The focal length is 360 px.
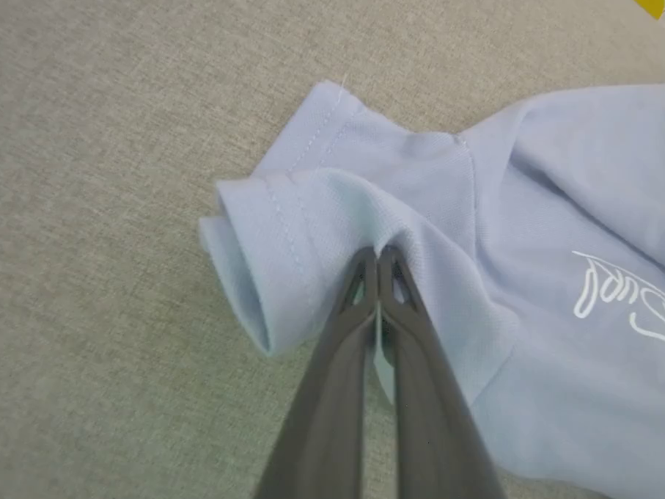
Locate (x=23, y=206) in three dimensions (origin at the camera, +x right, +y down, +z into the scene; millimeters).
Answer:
(-102, -14, 123)

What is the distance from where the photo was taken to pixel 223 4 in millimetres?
150

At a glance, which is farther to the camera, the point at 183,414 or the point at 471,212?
the point at 471,212

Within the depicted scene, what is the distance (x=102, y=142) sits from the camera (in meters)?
0.130

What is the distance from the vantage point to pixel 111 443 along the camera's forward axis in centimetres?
12.0

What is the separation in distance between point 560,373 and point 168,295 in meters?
0.153

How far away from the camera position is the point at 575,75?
0.196m

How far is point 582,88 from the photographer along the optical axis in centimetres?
18.8

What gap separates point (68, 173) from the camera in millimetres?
127

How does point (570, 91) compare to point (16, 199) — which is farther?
point (570, 91)

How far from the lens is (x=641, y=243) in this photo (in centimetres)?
17.0

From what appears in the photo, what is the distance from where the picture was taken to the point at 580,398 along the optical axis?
0.457 feet

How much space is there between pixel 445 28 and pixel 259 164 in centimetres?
12.6

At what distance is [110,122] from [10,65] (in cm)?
4.0

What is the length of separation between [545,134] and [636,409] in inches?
5.30

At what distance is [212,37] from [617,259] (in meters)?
0.216

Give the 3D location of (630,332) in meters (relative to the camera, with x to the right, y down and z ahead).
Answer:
(0.141, 0.040, 0.156)

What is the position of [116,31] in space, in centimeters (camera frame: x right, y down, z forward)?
(-8.3, -8.4, 13.8)

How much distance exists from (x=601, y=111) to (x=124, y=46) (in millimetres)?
243

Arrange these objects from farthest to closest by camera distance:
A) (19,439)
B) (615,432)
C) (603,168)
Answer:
(603,168)
(615,432)
(19,439)

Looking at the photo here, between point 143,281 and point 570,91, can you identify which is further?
point 570,91

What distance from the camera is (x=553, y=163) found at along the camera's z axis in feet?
0.538

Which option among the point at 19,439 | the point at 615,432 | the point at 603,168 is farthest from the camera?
the point at 603,168
